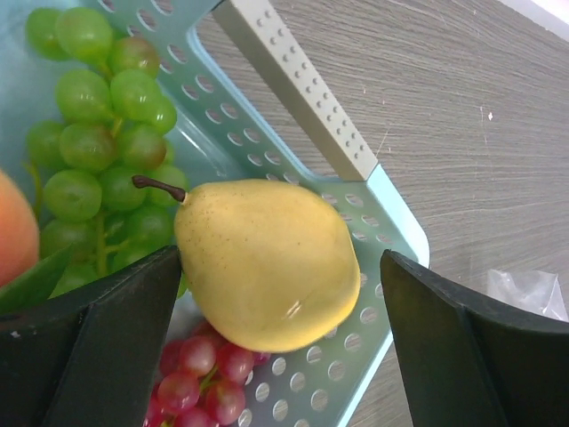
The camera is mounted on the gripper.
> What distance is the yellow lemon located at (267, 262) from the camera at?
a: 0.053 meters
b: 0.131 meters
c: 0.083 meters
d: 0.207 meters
b: 0.131 meters
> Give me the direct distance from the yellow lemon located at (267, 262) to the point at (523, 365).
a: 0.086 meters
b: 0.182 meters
a: 0.086 meters
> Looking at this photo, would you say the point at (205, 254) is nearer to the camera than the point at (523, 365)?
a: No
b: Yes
a: No
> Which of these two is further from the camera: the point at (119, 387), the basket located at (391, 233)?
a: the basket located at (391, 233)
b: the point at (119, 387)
a: the basket located at (391, 233)
